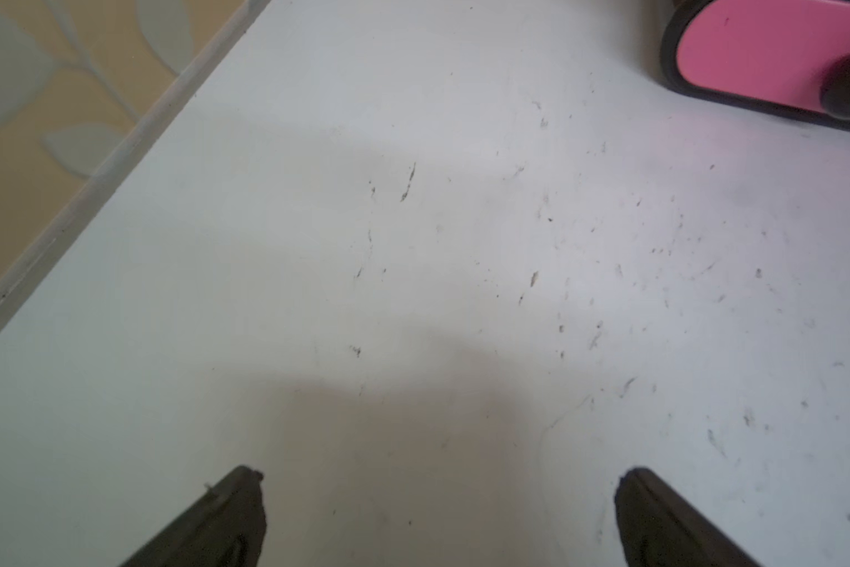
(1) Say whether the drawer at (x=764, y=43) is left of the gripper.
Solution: no
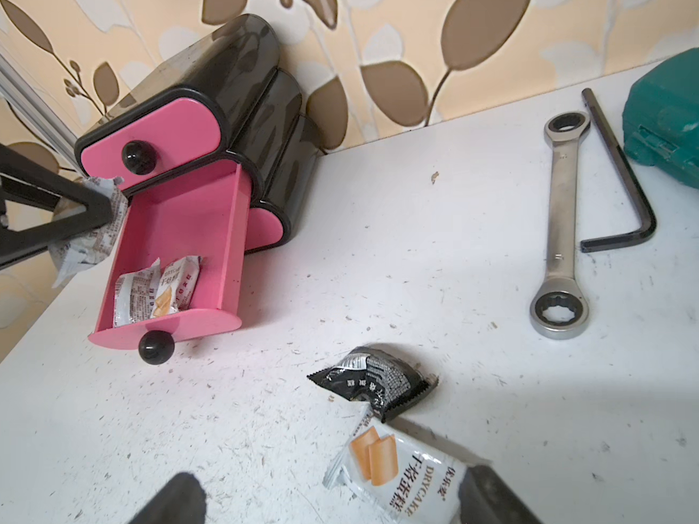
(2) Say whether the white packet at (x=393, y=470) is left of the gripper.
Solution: no
